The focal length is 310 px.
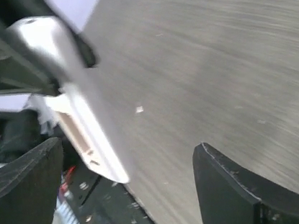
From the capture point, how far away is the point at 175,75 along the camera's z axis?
1.479 feet

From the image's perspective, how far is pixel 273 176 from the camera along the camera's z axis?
31.0cm

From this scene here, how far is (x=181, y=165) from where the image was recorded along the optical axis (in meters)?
0.393

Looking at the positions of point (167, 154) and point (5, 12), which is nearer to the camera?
point (5, 12)

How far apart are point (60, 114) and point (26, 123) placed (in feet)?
0.998

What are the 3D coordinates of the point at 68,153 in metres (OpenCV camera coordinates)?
(-0.141, 0.073, 0.536)

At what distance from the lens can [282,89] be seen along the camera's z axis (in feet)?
1.092

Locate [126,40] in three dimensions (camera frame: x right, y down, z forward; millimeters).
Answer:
(-41, -129, 564)

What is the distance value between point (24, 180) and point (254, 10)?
0.369 m

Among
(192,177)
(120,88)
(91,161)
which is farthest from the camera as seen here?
(120,88)

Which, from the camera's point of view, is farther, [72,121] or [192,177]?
[192,177]

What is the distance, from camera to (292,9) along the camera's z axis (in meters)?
0.353

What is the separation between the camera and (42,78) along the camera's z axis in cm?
16.3

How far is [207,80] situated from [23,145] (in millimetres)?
285

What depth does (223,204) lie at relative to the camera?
0.101 metres

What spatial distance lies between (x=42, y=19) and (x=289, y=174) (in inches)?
10.12

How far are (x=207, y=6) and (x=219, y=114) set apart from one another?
17.1 cm

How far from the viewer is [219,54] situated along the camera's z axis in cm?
40.5

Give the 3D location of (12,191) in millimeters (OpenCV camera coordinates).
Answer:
(-39, 23, 86)

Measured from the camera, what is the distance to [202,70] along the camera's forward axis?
418mm

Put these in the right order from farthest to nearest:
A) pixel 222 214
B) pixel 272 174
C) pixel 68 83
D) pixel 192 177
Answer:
pixel 192 177, pixel 272 174, pixel 68 83, pixel 222 214

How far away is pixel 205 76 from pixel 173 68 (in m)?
0.064
